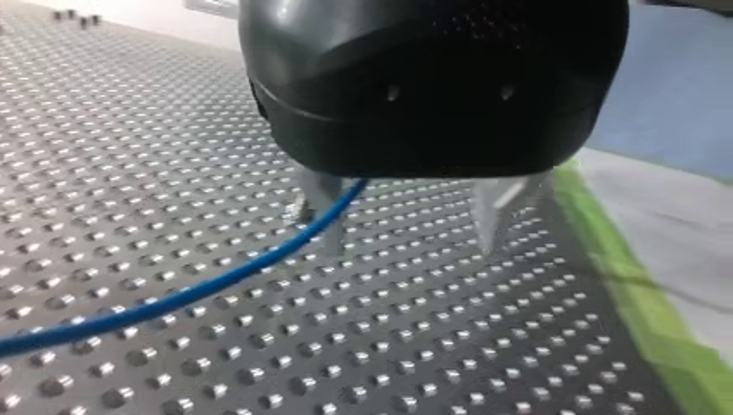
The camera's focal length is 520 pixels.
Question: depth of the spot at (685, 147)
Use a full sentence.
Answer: Looking through the camera, the spot at (685, 147) is about 82.5cm away.

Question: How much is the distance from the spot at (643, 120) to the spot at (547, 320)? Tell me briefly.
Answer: Straight-line distance, the spot at (643, 120) to the spot at (547, 320): 71.4cm.

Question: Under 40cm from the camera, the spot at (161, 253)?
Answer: Yes

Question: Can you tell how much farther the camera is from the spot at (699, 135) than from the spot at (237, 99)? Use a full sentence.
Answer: The depth of the spot at (699, 135) minus the depth of the spot at (237, 99) comes out to 34.9cm.

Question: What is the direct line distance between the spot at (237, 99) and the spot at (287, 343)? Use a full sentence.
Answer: The spot at (237, 99) and the spot at (287, 343) are 33.2cm apart.

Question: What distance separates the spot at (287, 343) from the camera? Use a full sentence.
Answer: The z-distance from the camera to the spot at (287, 343) is 21.8cm.

